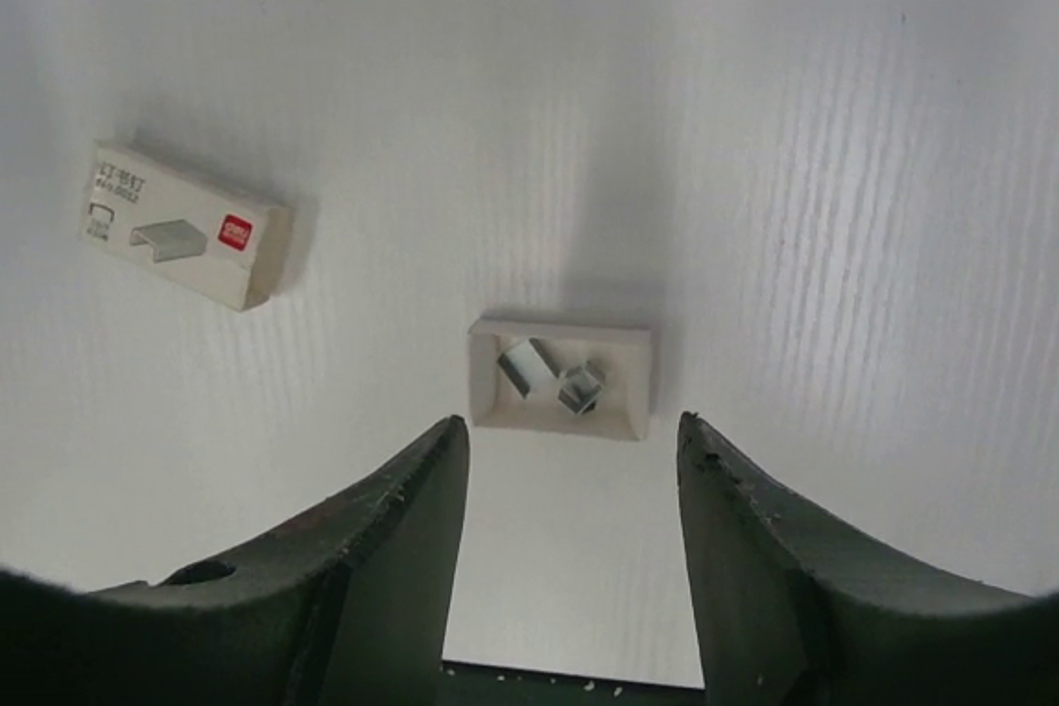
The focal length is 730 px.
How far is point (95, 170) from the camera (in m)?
0.20
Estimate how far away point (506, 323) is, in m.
0.22
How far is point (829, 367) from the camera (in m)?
0.21
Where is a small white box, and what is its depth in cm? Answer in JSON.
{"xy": [211, 238], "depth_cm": 20.4}
